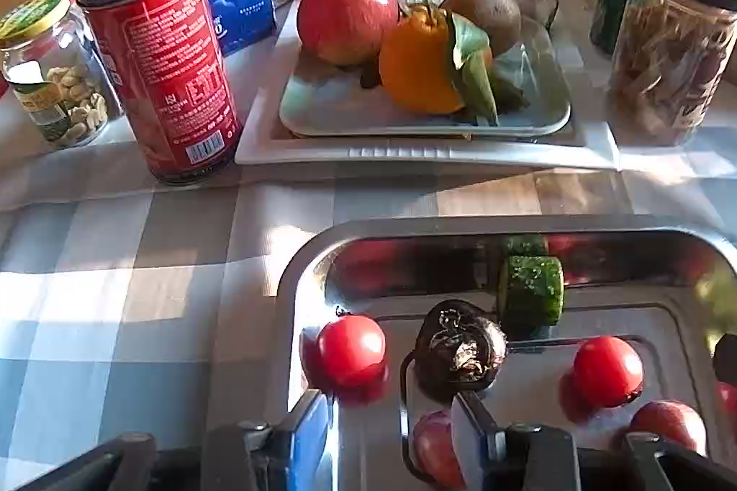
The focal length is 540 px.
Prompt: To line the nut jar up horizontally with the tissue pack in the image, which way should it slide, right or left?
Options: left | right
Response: right

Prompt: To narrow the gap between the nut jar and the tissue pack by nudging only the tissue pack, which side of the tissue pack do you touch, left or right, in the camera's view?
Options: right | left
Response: right

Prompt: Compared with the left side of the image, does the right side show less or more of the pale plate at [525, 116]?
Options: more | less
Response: more

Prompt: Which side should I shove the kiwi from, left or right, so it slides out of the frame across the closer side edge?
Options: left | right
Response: left

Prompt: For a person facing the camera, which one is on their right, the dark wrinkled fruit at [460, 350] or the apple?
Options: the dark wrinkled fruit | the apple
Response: the apple

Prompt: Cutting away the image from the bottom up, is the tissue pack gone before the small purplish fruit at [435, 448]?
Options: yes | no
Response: no

